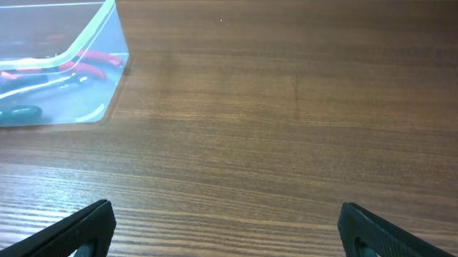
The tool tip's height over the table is 4.8 inches.
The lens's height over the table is 8.5 inches.
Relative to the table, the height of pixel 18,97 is 1.9 inches.
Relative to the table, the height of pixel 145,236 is 0.0 inches.
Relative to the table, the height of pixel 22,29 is 2.0 inches.
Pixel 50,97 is 1.8 inches above the table.
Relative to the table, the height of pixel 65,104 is 1.2 inches.
